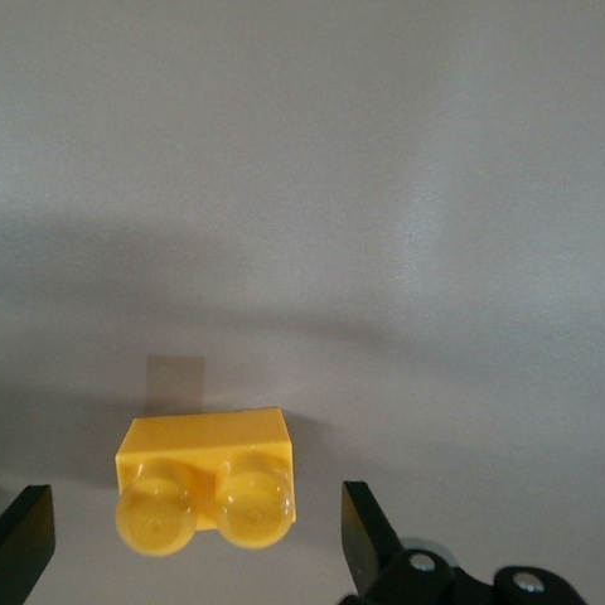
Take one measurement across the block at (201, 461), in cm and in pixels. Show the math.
True size: about 4.5 cm
Opposite edges: (198, 415), (207, 528)
Apparent size = sqrt((207 - 198)^2 + (528 - 415)^2) = 113 px
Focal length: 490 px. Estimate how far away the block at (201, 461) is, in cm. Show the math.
Depth = focal length * true size / apparent size = 490 * 4.5 / 113 = 19.5 cm
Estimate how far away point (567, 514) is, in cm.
22.8
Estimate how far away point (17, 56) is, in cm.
19.4
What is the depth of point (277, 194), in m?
0.20
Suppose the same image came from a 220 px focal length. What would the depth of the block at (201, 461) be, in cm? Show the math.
Depth = focal length * true size / apparent size = 220 * 4.5 / 113 = 8.8 cm
